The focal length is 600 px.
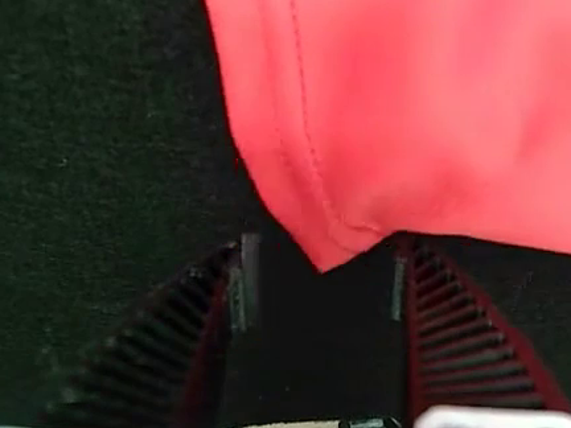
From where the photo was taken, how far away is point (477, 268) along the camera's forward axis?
0.595 feet

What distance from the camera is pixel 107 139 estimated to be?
0.157 meters

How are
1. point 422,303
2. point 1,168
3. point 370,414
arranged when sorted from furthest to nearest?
point 370,414 → point 1,168 → point 422,303

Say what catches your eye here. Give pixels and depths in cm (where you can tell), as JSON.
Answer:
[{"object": "red shirt", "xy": [494, 61]}, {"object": "dark counter", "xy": [32, 127], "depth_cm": 15.5}]

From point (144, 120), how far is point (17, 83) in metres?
0.031

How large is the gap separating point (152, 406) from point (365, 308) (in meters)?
0.112

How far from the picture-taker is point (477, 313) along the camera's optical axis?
0.106 m

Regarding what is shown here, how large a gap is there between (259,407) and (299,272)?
2.58 inches

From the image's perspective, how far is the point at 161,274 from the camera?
182 mm

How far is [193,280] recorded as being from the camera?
0.122 meters

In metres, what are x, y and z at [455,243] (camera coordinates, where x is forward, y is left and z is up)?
(0.172, -0.050, -0.009)

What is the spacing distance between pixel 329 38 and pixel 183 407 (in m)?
0.079

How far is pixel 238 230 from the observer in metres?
0.174

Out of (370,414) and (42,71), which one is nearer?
(42,71)

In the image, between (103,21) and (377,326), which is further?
(377,326)

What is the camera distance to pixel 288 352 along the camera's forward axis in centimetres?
20.5

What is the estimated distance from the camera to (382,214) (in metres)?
0.149

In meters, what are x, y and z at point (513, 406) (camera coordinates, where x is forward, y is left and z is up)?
(0.088, -0.033, -0.028)
